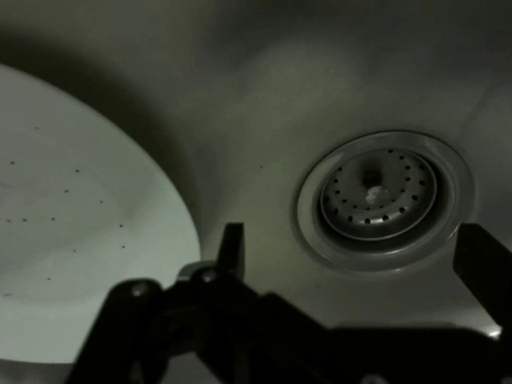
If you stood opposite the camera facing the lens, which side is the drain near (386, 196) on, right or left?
left
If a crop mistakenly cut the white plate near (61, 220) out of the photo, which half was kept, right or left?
right
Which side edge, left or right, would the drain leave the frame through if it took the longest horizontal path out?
left
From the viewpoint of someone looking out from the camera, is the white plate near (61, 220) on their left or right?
left
